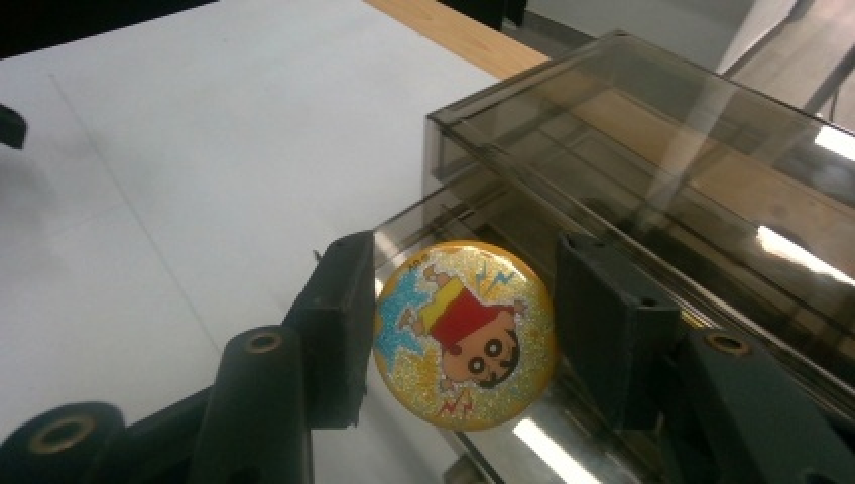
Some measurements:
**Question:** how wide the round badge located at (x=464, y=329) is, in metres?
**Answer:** 0.034 metres.

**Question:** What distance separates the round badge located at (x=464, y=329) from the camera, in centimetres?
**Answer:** 8.4 centimetres.

